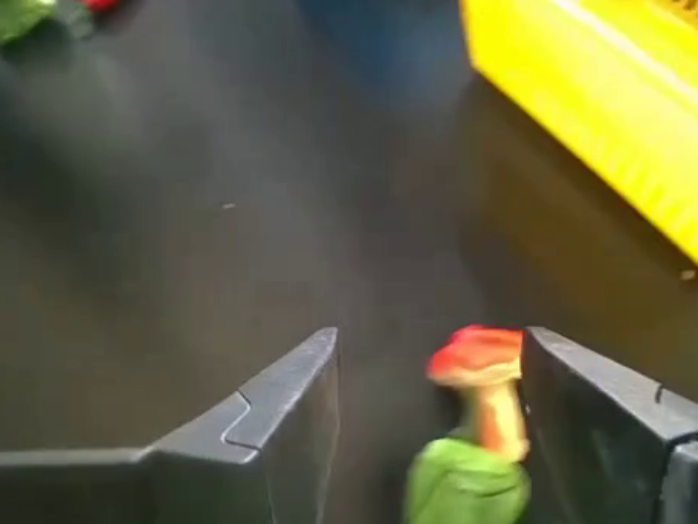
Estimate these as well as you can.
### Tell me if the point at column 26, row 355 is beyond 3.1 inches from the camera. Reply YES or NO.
YES

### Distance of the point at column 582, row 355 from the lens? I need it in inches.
~3.3 inches

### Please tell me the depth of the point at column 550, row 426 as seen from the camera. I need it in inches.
~3.5 inches

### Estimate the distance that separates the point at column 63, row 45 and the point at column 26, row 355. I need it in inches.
~6.3 inches

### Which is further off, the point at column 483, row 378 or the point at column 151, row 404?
the point at column 151, row 404

